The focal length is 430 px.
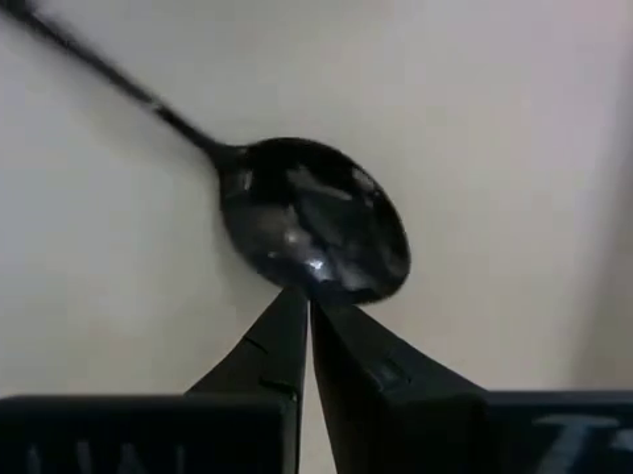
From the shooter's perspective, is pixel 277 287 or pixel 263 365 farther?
pixel 277 287

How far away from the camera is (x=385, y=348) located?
0.071m

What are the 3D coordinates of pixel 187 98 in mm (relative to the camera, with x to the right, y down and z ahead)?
(-37, -40, 120)

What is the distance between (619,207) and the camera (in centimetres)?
15.6

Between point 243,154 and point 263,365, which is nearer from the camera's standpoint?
point 263,365

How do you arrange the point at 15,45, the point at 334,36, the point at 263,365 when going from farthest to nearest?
the point at 334,36, the point at 15,45, the point at 263,365

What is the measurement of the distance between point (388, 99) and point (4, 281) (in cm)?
12.3

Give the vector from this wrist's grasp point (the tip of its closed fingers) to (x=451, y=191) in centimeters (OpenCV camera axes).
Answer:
(4.3, -3.2, 3.3)

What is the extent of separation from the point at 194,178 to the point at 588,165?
13.3 centimetres

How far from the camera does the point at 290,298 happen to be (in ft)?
0.307

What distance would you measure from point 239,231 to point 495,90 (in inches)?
3.84

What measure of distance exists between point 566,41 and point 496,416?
0.160 metres

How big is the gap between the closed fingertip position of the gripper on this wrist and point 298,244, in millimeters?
20

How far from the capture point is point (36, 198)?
0.355 ft

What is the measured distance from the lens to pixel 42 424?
0.032m

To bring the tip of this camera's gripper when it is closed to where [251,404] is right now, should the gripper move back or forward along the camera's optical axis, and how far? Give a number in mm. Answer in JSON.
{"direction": "back", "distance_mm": 75}

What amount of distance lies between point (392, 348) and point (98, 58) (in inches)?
4.25

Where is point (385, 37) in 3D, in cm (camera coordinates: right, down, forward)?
(2.2, -6.3, 13.7)

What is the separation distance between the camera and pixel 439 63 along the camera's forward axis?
142 mm

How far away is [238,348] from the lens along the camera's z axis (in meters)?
0.070

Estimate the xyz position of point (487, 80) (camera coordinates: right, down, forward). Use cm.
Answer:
(5.6, -5.2, 14.6)

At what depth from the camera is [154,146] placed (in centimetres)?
11.7

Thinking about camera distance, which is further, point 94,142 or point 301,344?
point 94,142

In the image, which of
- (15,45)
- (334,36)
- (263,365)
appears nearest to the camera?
(263,365)

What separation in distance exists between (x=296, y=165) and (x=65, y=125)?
6.5cm

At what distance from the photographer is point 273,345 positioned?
0.071 m

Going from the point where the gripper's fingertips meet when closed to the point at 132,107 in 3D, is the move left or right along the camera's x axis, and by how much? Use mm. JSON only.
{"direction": "left", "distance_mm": 52}
